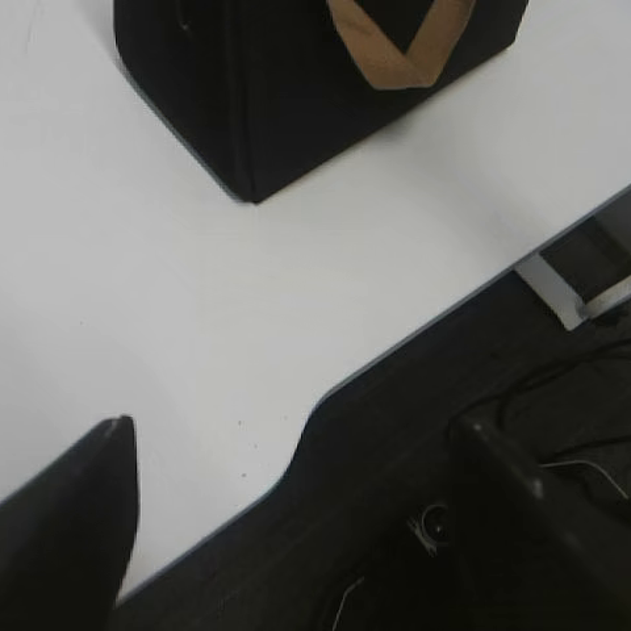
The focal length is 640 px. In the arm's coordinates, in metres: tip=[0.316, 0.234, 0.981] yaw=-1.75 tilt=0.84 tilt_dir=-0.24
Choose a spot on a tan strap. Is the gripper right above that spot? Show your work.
Tan strap: at (389, 69)
Spot straight below the gripper: (259, 562)
Offset right in the image ≈ 0.064 m
Offset up in the image ≈ 0.253 m
Image right, in the arm's axes = (cos(yaw), sin(yaw)) = (cos(-1.75), sin(-1.75)) = (-0.178, -0.984)
Image up, in the arm's axes = (-sin(yaw), cos(yaw)) = (0.984, -0.178)
Move = offset right * image right + offset up * image up = 0.064 * (-0.178, -0.984) + 0.253 * (0.984, -0.178) = (0.238, -0.108) m
Target = tip + move = (0.316, 0.234) + (0.238, -0.108) = (0.554, 0.126) m
Length of the move = sqrt(0.238^2 + (-0.108)^2) = 0.261 m
Lined up (within 0.02 m)? 0.261 >= 0.02, so no
